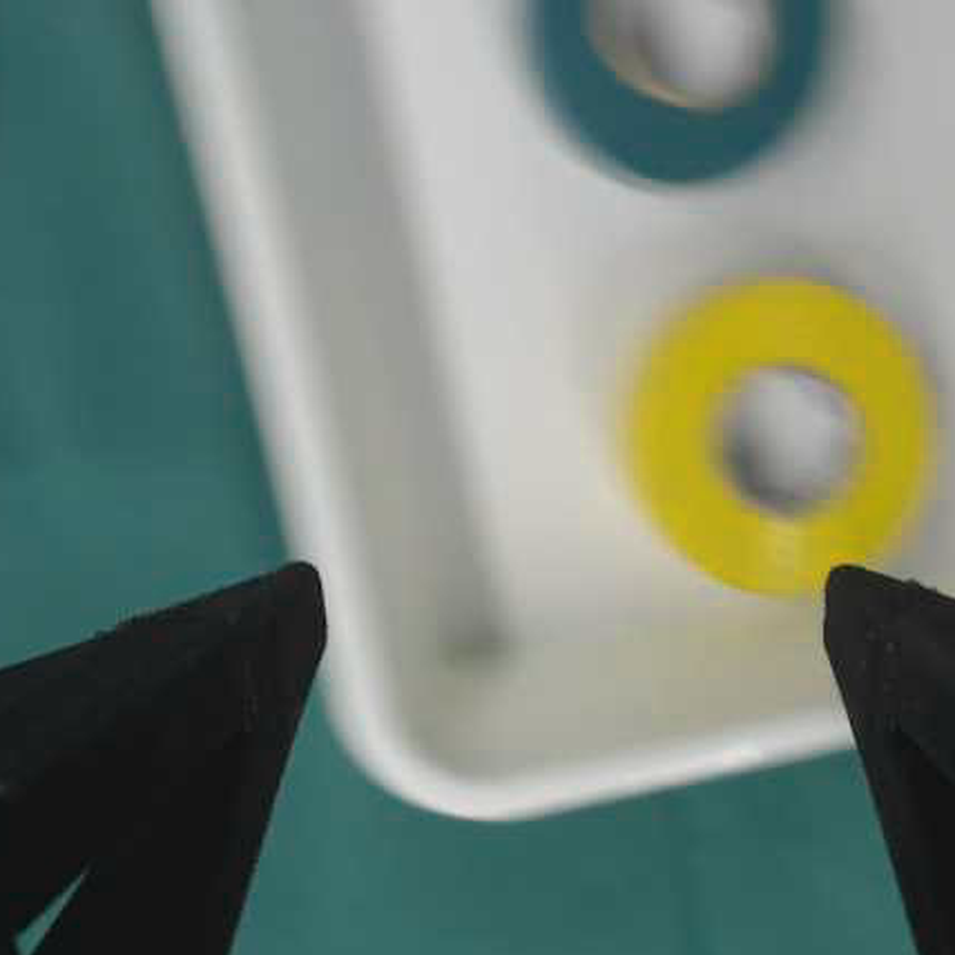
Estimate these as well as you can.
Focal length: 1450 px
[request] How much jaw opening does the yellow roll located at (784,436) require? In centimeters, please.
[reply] 7.5 cm.
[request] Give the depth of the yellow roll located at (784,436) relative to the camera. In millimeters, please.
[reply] 349 mm.
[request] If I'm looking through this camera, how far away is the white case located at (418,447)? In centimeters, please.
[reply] 33.9 cm.
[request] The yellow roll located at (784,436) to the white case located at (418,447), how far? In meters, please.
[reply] 0.087 m.
